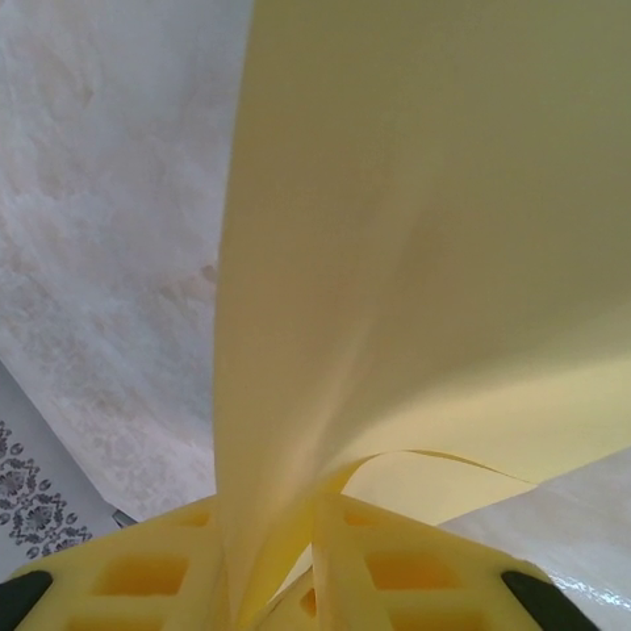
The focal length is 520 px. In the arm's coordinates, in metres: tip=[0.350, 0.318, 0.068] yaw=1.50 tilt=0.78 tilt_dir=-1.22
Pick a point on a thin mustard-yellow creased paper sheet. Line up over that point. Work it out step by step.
Thin mustard-yellow creased paper sheet: pixel (456, 263)
Going straight down, the gripper lands at: (405, 380)
Offset right in the image ≈ 0.001 m
Offset up in the image ≈ 0.030 m
Image right, in the arm's axes = (cos(yaw), sin(yaw)) = (cos(1.50), sin(1.50)) = (0.071, 0.997)
Image up, in the arm's axes = (-sin(yaw), cos(yaw)) = (-0.997, 0.071)
Move = offset right × image right + offset up × image up = 0.001 × (0.071, 0.997) + 0.030 × (-0.997, 0.071) = (-0.030, 0.003) m
Goal = tip + move = (0.350, 0.318) + (-0.030, 0.003) = (0.320, 0.321) m
Length of the move = √((-0.030)² + 0.003²) = 0.030 m
Lined up before the move (within 0.02 m)? 0.030 ≥ 0.02, so no
